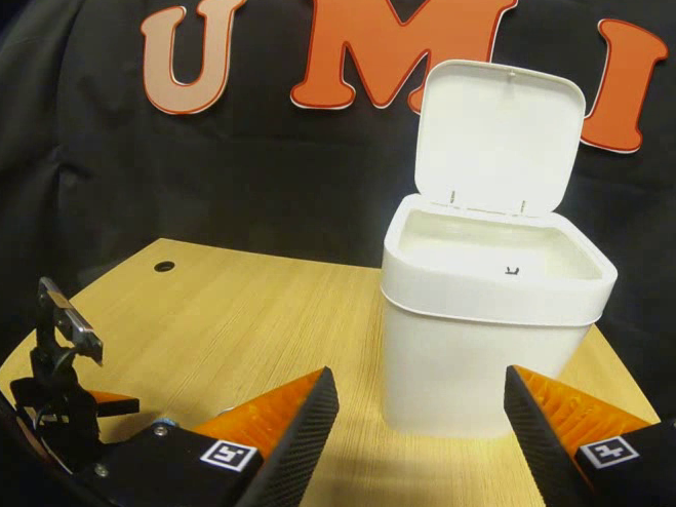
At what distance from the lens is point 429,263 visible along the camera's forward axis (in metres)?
0.217

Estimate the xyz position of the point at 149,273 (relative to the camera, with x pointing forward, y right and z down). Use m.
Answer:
(0.694, -0.458, 0.059)

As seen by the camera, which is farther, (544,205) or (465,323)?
(544,205)

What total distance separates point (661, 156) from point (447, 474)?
71.8 centimetres

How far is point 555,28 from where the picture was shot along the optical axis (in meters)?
0.317

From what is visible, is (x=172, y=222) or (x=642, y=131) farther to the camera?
(x=172, y=222)

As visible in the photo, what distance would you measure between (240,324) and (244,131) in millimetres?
406

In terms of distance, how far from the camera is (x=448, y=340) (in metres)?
0.236

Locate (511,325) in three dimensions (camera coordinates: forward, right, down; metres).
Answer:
(0.212, 0.124, 0.063)

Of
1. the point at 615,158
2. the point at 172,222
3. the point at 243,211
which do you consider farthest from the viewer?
the point at 172,222

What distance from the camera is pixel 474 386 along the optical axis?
254 mm

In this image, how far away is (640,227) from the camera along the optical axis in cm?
48.0

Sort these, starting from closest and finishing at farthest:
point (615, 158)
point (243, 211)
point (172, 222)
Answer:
point (615, 158)
point (243, 211)
point (172, 222)

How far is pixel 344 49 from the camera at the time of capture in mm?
443

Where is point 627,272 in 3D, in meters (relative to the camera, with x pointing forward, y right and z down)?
(0.538, 0.651, 0.063)

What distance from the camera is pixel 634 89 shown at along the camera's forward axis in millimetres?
324

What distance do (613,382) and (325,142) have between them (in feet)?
2.254

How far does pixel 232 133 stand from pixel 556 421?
68.4cm

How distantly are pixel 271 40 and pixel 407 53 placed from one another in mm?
245

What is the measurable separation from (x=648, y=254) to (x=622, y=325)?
0.740 feet

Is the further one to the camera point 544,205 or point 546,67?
point 546,67

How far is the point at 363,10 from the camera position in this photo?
389 millimetres

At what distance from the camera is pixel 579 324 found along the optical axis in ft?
0.636
